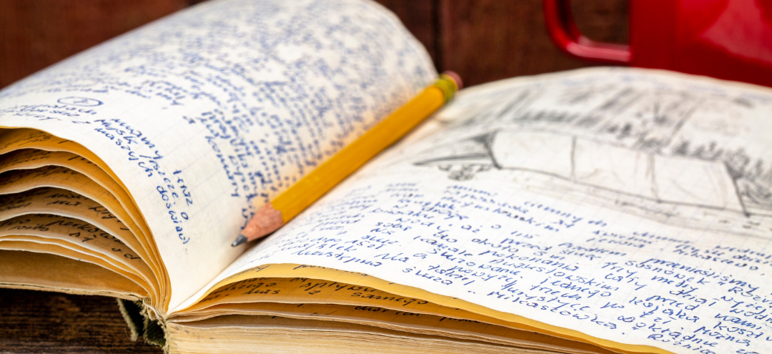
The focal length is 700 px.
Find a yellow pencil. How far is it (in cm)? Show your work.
Pixel: (348, 160)
Opposite edges: (231, 245), (459, 78)
Span in the image = √((459 - 231)² + (245 - 78)²) = 283 px
Actual span ≈ 9.2 cm
Depth = focal length × actual span / span in the image = 700 × 9.2 / 283 = 22.8 cm
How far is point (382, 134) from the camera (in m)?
0.24
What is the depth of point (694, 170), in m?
0.21
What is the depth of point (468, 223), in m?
0.18
